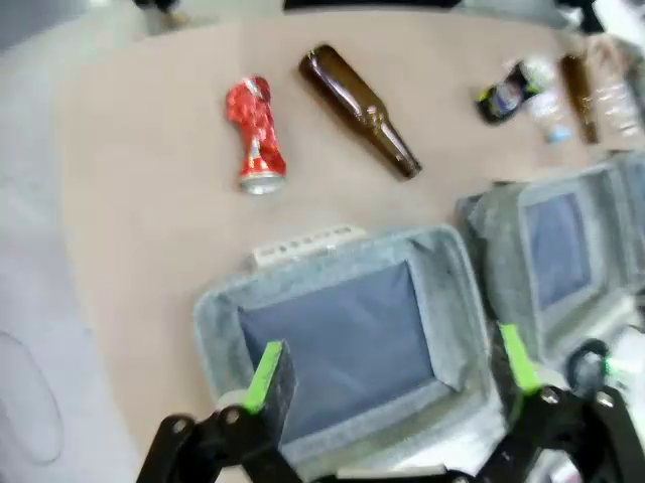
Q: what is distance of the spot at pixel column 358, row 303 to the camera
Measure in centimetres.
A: 41.3 centimetres
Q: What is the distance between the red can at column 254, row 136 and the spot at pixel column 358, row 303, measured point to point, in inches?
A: 8.6 inches
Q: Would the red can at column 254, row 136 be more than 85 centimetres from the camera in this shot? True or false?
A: False
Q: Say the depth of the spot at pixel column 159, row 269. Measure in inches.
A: 14.6 inches
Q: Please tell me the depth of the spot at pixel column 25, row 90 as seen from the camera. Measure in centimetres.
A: 113.3 centimetres
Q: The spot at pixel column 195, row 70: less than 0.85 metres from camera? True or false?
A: True
